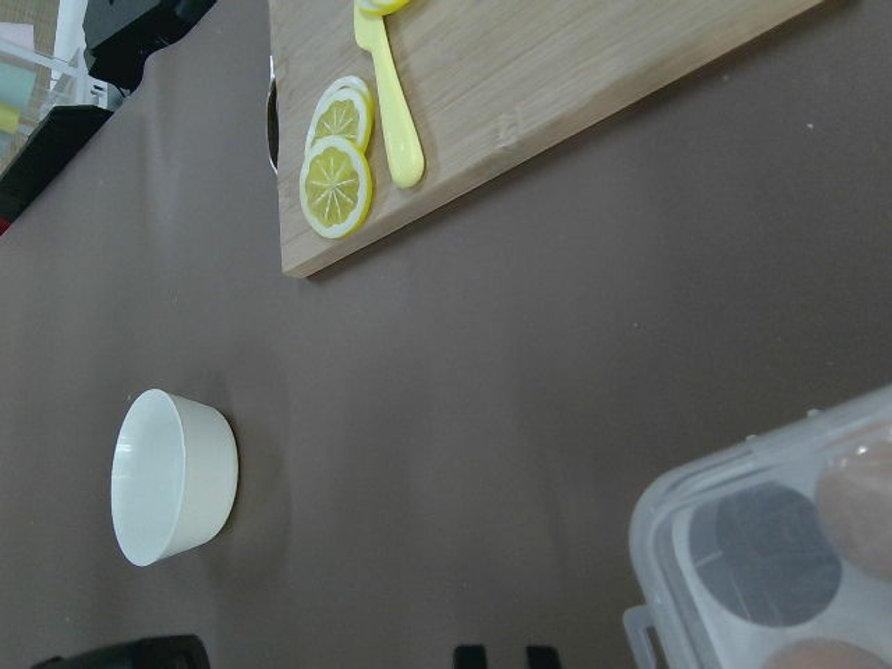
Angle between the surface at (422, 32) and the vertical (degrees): 89
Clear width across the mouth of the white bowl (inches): 4.4
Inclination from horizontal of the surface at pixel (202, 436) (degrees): 76
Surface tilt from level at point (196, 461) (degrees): 75
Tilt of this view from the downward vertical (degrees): 44
